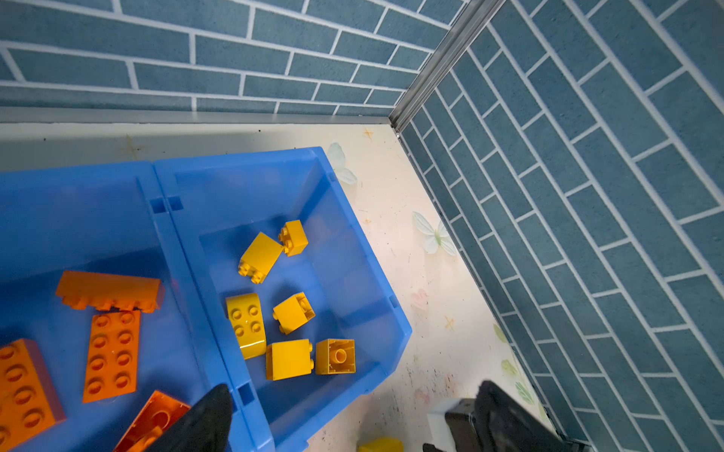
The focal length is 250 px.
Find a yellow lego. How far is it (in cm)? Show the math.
Location: (289, 312)
Edge pixels: (279, 322), (309, 303)
Size in pixels = √((309 − 279)² + (322 − 303)²) = 36 px
True size ≈ 4.0 cm
Depth = focal length × true size ÷ size in pixels = 250 × 4.0 ÷ 36 = 27.8 cm
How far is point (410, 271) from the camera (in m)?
0.432
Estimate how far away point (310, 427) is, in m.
0.226
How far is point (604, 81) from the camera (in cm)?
35.2
